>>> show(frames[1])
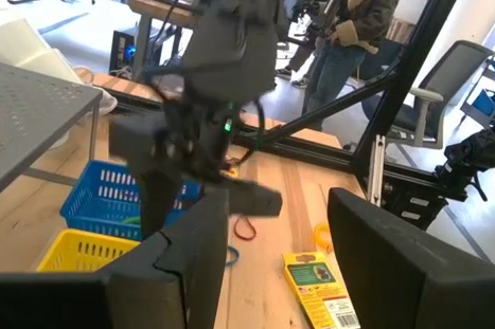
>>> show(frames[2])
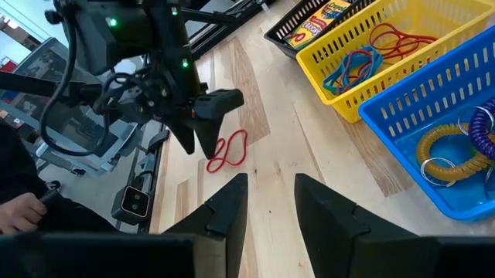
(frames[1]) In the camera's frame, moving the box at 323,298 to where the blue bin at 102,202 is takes 298 millimetres to the left, 114 millimetres up and 41 millimetres forward.
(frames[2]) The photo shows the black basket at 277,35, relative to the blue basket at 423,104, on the left.
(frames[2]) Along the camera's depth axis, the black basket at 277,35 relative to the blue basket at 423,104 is farther.
